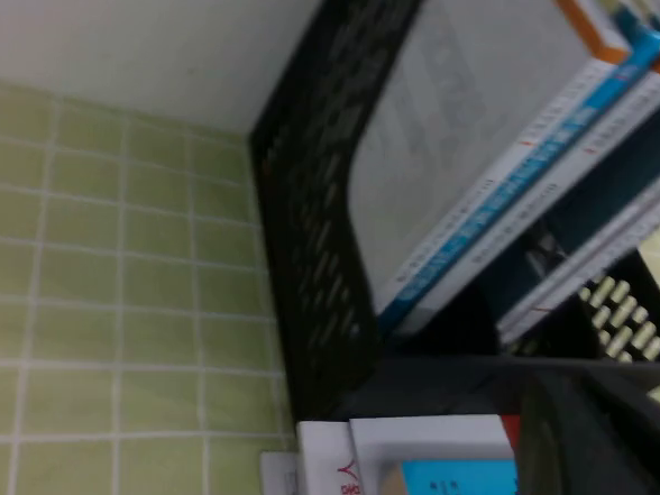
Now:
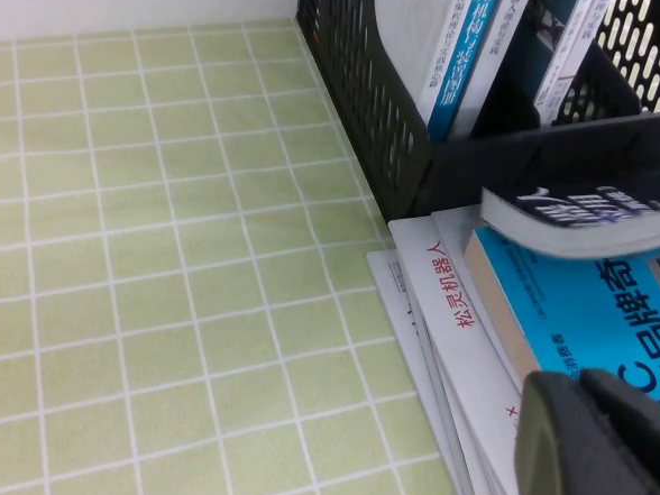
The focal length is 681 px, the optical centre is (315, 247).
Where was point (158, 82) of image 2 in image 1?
[65, 167]
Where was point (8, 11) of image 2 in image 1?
out of view
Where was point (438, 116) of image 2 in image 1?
[392, 310]
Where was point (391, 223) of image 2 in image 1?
[302, 424]
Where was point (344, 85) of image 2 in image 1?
[285, 233]
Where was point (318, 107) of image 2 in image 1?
[248, 246]
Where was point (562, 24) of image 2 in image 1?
[564, 254]
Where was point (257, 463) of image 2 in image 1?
out of view
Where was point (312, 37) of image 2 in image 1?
[261, 165]
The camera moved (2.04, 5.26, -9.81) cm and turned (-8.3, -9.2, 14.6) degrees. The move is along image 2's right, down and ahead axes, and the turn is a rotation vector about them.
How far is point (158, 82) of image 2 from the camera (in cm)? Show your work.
In image 1: (65, 167)
Lens distortion: small
Without the rotation = (65, 167) rotated by (8.3, 9.2, -14.6) degrees = (155, 123)
Shift in y = 123 − 82 = 41 px
Pixels from centre = 123 − 247 = -124 px
Depth = (focal length × move down − pixels from centre × move ahead) / shift = (681 × 5.26 − (-124) × (-9.81)) / 41 = (3582.06 − 1216.44) / 41 = 2365.62 / 41 = 57.7 cm
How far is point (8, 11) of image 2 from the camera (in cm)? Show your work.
In image 1: out of view, so can't triangulate
Depth by eye ≈ 57.1 cm
